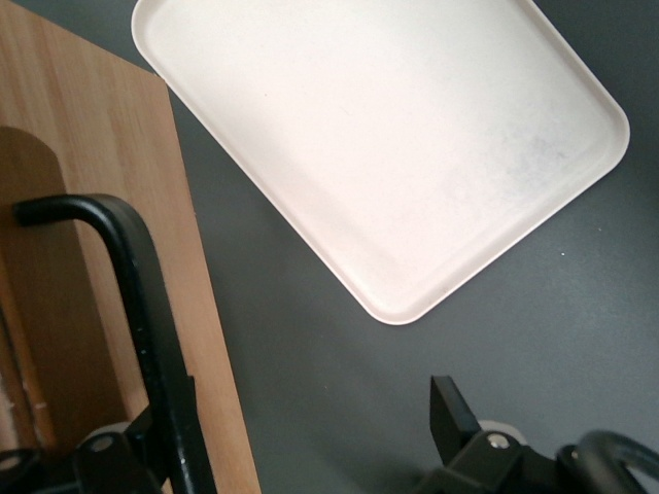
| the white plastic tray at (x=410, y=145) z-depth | 35.8 centimeters |
